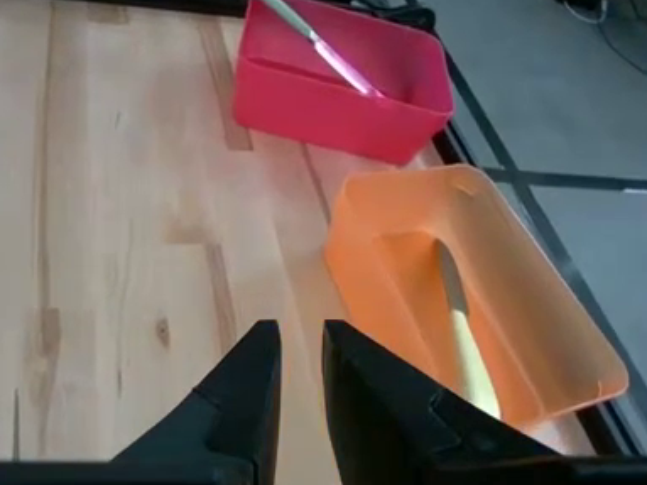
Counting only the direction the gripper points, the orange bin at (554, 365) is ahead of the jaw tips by 22.4 centimetres.
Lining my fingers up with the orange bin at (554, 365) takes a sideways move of 18.6 centimetres right.
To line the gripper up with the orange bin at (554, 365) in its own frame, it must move 14.1 centimetres down.
